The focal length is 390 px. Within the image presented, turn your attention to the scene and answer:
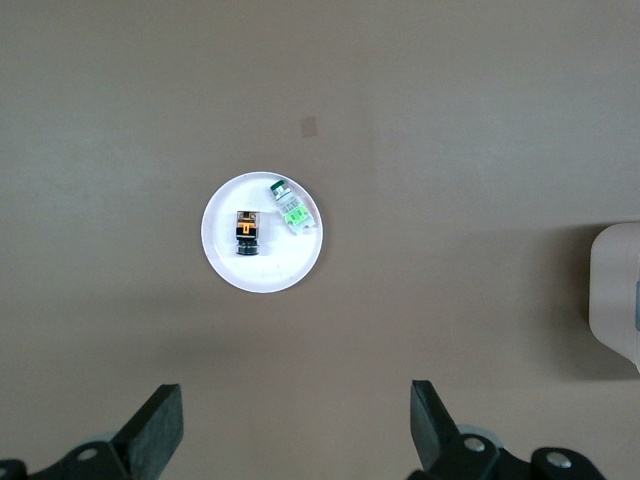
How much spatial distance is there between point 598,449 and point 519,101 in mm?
588

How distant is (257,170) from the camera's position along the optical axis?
0.598 m

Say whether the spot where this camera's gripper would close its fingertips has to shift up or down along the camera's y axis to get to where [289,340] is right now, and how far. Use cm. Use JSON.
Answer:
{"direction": "down", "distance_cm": 9.3}

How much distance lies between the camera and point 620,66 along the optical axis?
585 millimetres

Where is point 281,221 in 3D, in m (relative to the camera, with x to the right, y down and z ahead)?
(-0.065, -0.036, 0.604)

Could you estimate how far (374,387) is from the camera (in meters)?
0.633

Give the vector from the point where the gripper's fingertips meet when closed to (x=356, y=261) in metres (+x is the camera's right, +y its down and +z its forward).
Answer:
(0.063, -0.035, 0.448)

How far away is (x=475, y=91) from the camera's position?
0.588 m

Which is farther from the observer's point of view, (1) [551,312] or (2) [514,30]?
(1) [551,312]

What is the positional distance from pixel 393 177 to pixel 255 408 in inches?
17.14

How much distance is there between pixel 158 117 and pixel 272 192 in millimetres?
208

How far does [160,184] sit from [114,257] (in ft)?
0.454

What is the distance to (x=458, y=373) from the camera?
0.631 metres

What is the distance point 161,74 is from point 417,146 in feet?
1.328

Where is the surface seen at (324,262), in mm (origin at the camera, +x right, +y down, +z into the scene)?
(2, 29, 613)

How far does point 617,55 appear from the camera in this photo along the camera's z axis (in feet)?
1.914

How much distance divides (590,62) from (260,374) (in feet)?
2.319

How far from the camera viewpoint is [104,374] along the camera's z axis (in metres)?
0.629

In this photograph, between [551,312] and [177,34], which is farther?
[551,312]

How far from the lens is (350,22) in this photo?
22.71 inches

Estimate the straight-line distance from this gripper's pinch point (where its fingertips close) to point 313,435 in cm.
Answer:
54.1

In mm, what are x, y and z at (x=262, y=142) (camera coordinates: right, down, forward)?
(-93, -156, 594)

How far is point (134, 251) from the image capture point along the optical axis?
2.000 feet

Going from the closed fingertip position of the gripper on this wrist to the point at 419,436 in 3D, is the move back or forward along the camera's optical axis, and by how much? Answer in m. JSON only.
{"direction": "back", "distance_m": 0.029}
